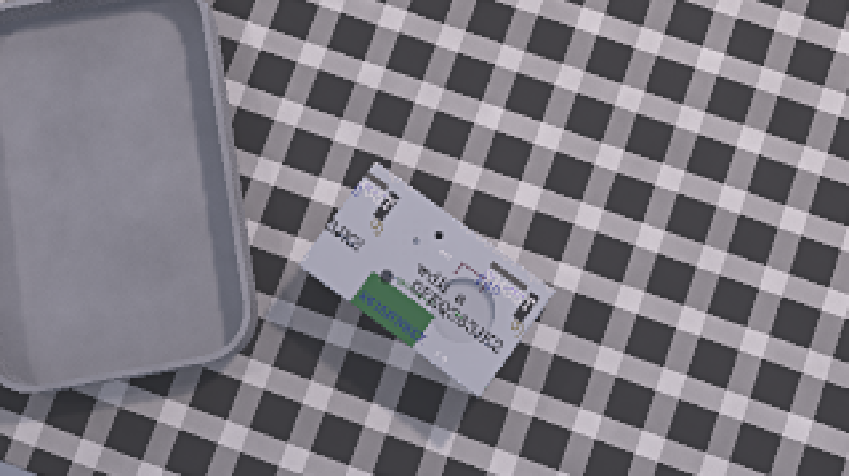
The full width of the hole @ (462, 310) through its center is 1.5 inches.
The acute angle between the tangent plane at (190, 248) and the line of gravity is 90°.
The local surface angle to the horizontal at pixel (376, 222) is 0°.
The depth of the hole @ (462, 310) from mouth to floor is 0.2 inches.
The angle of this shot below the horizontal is 82°.
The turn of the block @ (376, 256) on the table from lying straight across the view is 36°.
